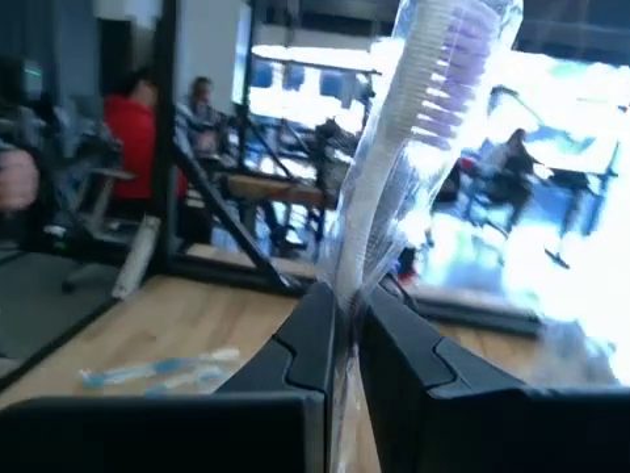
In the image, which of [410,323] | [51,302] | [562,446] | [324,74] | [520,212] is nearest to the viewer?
[562,446]

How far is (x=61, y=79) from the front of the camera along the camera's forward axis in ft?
9.787

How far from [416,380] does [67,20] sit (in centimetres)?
374.6

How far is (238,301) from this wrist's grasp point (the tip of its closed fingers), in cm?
62.4

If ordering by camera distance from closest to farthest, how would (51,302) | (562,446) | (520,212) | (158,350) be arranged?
1. (562,446)
2. (158,350)
3. (51,302)
4. (520,212)

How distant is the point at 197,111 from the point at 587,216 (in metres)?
3.524

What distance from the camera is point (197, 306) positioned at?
673 millimetres

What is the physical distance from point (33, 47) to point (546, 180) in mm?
4097

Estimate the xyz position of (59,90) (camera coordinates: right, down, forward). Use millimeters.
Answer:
(-1810, -1038, 2980)

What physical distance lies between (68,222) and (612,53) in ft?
14.746

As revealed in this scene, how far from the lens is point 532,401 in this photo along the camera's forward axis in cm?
3.7

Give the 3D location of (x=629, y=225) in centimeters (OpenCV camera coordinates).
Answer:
(288.0, -10.3, 390.1)

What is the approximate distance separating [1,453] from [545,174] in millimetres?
4324

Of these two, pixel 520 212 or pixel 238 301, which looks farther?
pixel 520 212

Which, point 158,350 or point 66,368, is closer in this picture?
point 66,368

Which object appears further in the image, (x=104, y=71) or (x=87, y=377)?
(x=104, y=71)

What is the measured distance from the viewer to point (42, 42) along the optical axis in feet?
9.092

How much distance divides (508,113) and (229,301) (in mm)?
3924

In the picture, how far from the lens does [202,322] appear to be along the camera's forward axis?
2.071 ft

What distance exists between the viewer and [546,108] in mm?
3853

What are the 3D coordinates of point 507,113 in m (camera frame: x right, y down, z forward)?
(1.764, -1.126, 3.904)

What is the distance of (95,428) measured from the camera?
3.4 cm

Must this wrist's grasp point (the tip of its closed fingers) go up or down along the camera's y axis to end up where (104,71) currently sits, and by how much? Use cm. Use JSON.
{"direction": "up", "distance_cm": 138.1}

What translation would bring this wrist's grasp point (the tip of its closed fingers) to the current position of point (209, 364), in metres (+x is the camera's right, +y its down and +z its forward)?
(-0.141, 0.141, 0.420)

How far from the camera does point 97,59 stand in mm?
3341

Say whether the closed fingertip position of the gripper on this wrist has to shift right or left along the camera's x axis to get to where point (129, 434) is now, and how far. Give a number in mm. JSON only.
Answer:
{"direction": "left", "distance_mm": 25}

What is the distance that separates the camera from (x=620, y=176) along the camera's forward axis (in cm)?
383.6
